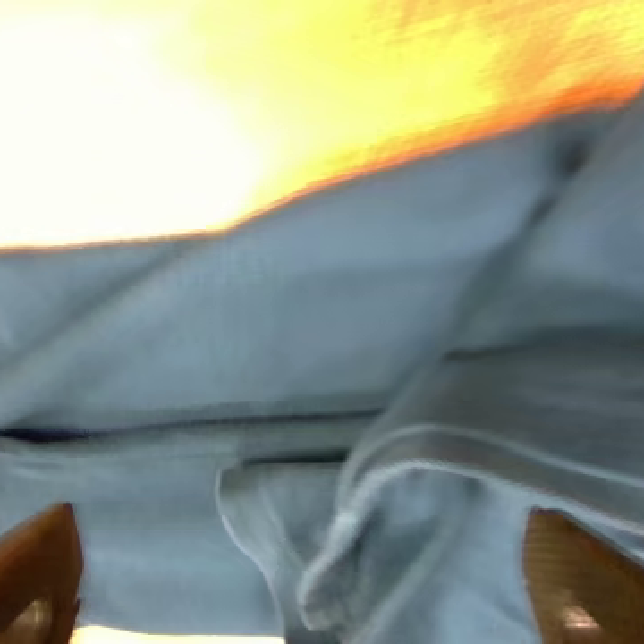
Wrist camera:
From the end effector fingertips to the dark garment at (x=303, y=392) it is 13.8 cm.
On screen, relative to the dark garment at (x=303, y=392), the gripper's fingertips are lower.
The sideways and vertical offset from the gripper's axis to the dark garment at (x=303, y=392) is 0.5 cm left and 5.2 cm down.
